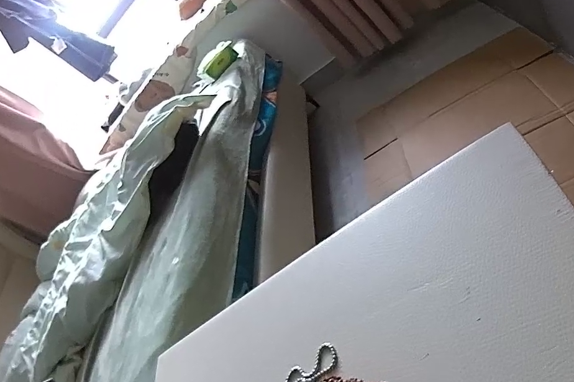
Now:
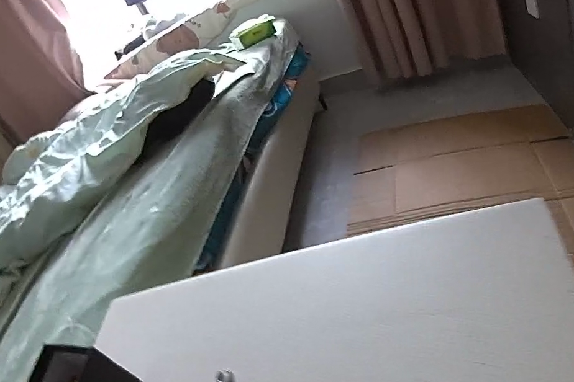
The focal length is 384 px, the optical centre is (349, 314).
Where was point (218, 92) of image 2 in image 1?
[202, 130]
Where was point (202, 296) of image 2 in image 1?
[230, 326]
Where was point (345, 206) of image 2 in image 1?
[364, 193]
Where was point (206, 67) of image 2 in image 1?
[180, 113]
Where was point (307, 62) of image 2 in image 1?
[281, 70]
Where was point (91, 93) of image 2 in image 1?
[92, 172]
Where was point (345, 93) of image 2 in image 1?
[329, 86]
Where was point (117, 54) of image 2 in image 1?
[104, 128]
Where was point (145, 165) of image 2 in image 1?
[157, 223]
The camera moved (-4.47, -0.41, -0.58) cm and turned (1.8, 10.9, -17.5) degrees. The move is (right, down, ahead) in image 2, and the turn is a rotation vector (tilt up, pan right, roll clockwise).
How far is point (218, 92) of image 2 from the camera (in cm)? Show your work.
Same point in image 1: (202, 130)
Lens distortion: too large to triangulate
Depth ≈ 71.4 cm
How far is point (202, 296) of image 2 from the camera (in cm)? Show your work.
Same point in image 1: (230, 326)
Lens distortion: too large to triangulate
Depth ≈ 31.6 cm
